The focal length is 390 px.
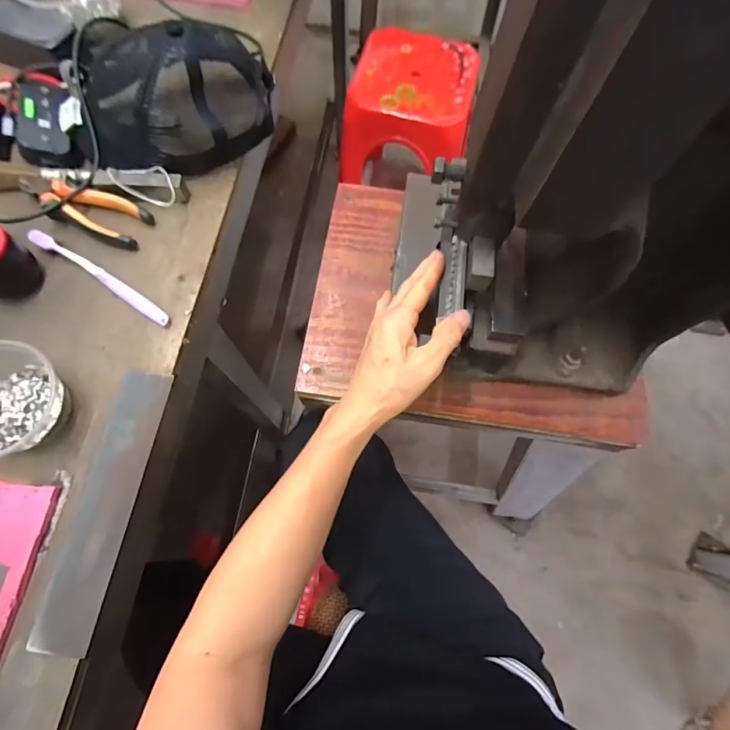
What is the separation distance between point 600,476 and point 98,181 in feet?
3.863

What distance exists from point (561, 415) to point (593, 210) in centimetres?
27.0

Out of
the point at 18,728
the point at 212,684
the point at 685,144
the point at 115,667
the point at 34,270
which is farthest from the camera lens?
the point at 34,270

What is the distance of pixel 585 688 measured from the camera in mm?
867

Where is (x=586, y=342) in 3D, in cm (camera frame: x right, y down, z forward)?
(24.8, -2.5, 43.1)

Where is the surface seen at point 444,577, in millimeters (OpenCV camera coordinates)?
(94, 252, 448)

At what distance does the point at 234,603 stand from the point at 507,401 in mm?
336

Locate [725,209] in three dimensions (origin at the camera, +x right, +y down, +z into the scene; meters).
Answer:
(0.245, -0.105, 0.264)

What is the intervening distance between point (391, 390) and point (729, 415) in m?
1.277

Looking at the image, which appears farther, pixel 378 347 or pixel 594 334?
pixel 594 334

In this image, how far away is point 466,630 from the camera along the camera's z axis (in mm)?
421

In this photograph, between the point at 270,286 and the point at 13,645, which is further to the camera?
the point at 270,286

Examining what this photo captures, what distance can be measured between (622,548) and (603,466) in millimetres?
210

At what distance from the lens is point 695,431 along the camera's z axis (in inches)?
42.70

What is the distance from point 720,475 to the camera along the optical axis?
102.5 cm

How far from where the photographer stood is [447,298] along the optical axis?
0.340 metres

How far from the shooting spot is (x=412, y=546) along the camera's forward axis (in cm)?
44.7

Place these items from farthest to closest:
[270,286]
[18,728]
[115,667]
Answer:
1. [270,286]
2. [115,667]
3. [18,728]

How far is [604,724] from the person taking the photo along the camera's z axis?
2.755 ft

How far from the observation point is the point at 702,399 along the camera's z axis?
1077mm

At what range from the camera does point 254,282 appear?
122.5cm

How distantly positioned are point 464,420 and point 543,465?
0.733 ft

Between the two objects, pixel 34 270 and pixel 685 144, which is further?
pixel 34 270
